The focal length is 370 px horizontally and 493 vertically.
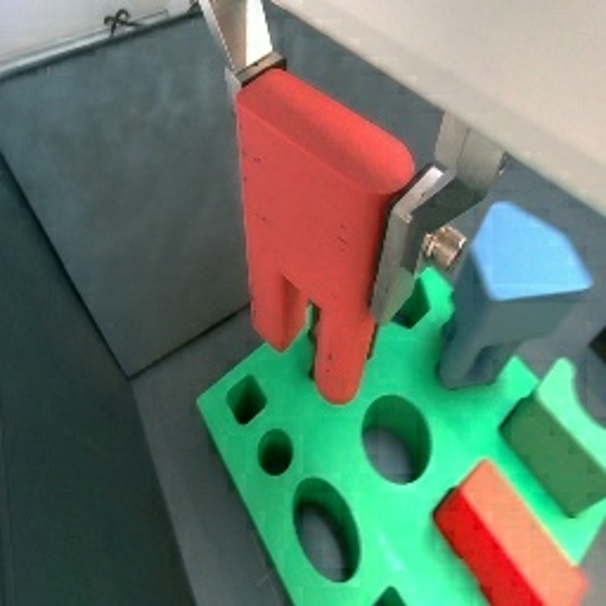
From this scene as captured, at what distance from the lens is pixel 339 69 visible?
0.401 metres

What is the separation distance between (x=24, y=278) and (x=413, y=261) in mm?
278

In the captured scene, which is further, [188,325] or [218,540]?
[188,325]

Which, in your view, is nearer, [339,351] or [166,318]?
[339,351]

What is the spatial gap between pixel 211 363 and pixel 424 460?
205 mm

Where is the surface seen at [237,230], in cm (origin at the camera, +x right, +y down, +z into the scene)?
(-5.9, -5.7, 37.6)

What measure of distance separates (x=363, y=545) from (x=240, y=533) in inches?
4.07

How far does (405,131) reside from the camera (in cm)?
44.3

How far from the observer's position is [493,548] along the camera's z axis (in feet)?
0.675

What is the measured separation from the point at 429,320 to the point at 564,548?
0.496 ft

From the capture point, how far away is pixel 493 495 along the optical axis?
0.691 feet

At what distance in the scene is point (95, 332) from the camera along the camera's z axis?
1.092ft

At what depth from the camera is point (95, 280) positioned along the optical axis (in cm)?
33.0

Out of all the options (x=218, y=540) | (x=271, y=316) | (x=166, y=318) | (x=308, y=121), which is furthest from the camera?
(x=166, y=318)

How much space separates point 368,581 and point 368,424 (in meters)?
0.100

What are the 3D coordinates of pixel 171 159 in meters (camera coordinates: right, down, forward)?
(-0.116, -0.102, 0.344)

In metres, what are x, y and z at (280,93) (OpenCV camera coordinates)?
(-0.006, -0.057, 0.133)

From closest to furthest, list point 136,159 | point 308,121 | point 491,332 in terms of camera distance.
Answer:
point 308,121
point 491,332
point 136,159

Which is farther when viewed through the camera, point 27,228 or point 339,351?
point 27,228

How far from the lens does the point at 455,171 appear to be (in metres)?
0.097

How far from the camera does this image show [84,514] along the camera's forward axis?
0.705 feet

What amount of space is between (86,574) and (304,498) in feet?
0.500

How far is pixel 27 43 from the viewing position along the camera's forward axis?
0.661 metres
